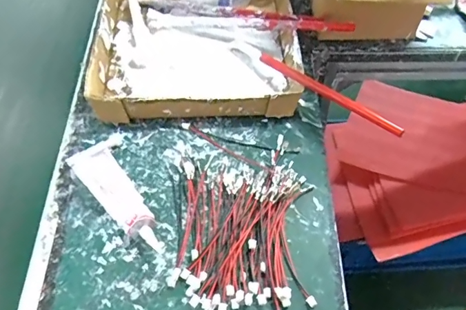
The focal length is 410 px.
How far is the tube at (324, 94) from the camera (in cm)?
44.7
